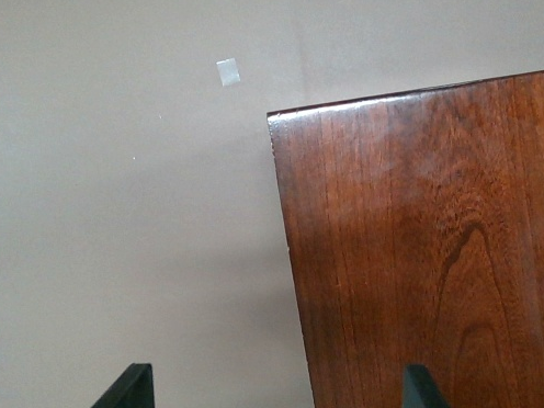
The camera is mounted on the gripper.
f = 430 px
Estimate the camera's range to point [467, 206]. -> 33.7 cm
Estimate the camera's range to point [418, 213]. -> 34.1 cm
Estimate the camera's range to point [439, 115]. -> 33.0 cm
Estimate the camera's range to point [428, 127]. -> 33.2 cm
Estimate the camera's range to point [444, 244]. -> 34.3 cm
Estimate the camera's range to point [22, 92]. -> 57.7 cm
